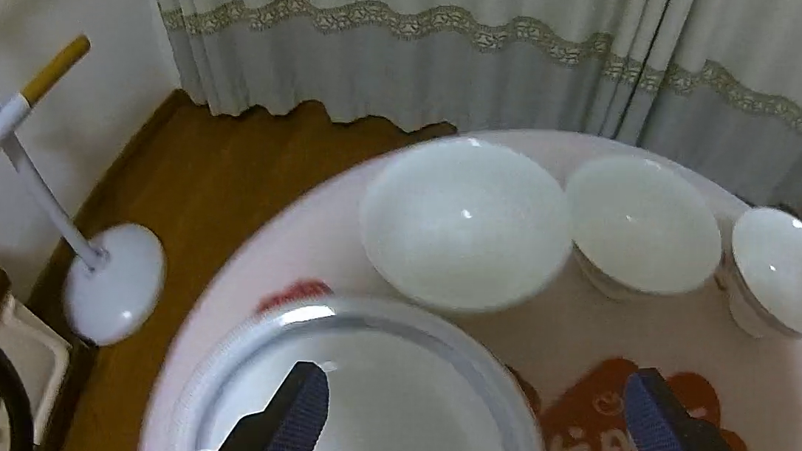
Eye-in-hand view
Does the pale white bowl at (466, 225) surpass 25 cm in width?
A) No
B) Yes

A) No

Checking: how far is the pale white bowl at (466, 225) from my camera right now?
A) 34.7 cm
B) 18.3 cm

A) 34.7 cm

